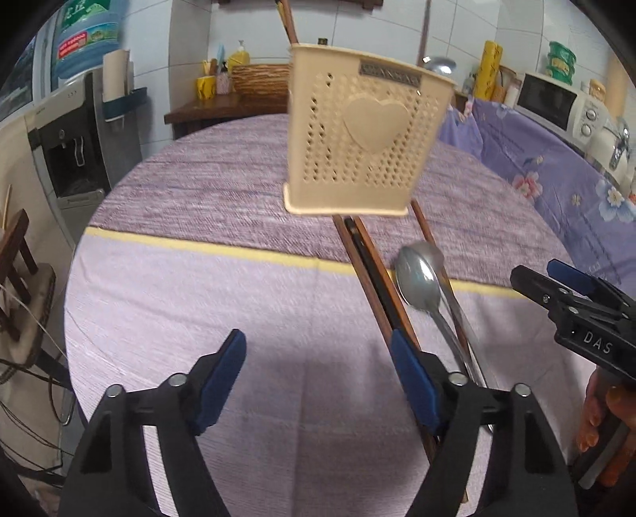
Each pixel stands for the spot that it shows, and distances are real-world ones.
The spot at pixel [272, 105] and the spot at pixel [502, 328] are 78.9 cm apart.
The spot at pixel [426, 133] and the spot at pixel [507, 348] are 19.8 cm apart.
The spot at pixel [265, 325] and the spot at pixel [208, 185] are 19.3 cm apart.
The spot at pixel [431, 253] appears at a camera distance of 19.3 cm.
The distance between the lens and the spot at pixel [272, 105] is 63.3 cm.
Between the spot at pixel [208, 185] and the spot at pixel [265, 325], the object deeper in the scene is the spot at pixel [208, 185].
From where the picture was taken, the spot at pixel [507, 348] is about 14.8 cm away.
